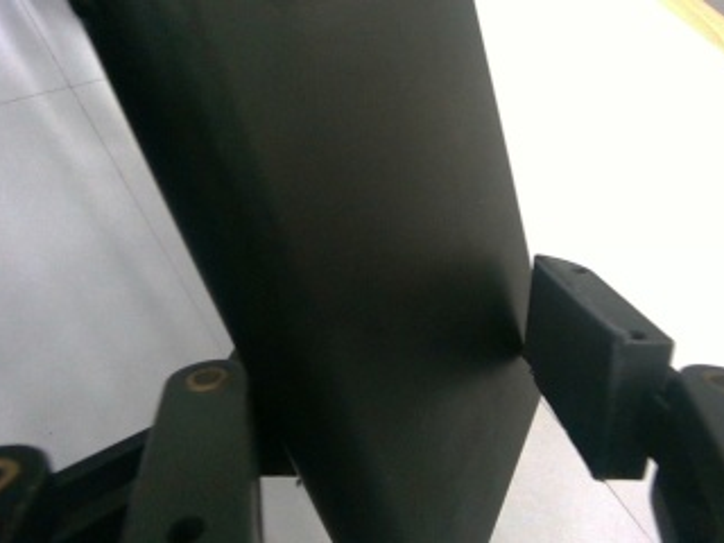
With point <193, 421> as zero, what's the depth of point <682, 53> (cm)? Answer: 26.7 cm
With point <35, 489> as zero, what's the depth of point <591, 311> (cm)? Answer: 2.3 cm
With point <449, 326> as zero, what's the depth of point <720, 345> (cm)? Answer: 13.0 cm
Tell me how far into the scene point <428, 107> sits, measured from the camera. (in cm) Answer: 8.2 cm
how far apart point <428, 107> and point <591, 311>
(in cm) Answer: 4.3 cm
